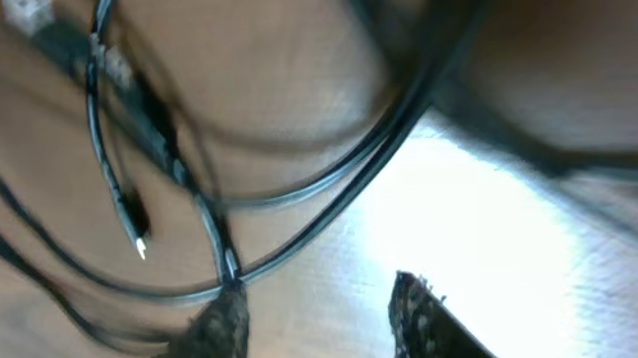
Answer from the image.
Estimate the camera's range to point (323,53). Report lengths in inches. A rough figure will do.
5 in

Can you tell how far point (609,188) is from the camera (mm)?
113 mm

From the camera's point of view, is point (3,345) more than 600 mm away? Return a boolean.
false

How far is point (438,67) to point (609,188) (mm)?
56 mm

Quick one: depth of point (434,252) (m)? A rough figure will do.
0.14 m

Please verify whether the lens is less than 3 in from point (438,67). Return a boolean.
false

